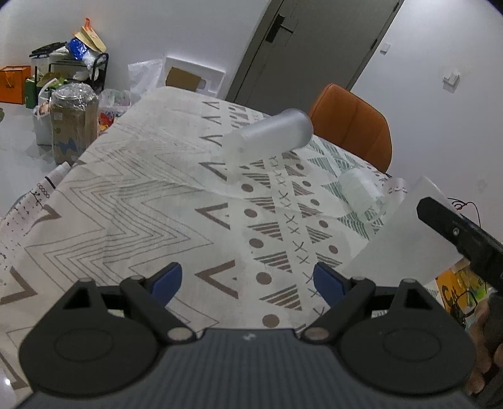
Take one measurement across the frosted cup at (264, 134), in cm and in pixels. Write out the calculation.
True size ≈ 6.5 cm
Endpoints: (259, 120), (272, 157)
Size in pixels = sqrt((272 - 259)^2 + (157 - 120)^2) = 39 px
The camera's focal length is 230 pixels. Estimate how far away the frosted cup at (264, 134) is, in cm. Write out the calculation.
Distance from the camera = focal length * true size / size in pixels = 230 * 6.5 / 39 = 38.3 cm
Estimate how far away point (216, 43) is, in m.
1.321
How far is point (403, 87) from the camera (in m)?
1.085
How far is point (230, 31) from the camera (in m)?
1.264
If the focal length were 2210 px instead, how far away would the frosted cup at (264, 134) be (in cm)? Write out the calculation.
Distance from the camera = focal length * true size / size in pixels = 2210 * 6.5 / 39 = 368.3 cm
